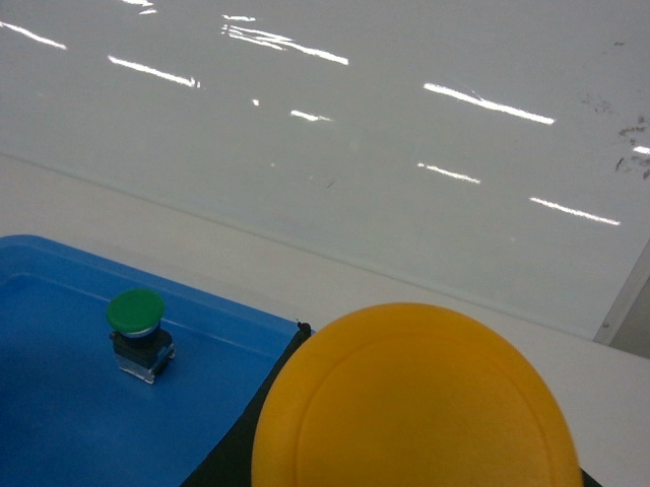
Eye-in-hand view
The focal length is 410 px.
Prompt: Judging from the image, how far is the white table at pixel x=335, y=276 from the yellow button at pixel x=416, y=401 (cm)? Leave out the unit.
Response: 39.8

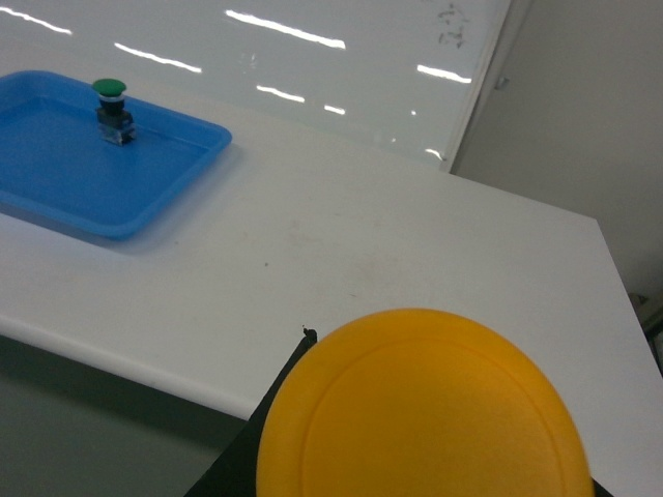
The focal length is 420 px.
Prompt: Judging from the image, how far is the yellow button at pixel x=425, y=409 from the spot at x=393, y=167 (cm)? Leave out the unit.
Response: 62.6

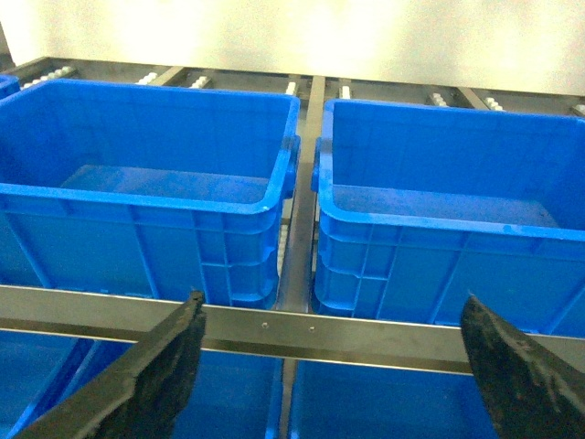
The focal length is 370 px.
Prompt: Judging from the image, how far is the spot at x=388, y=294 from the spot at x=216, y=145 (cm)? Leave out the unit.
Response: 40.4

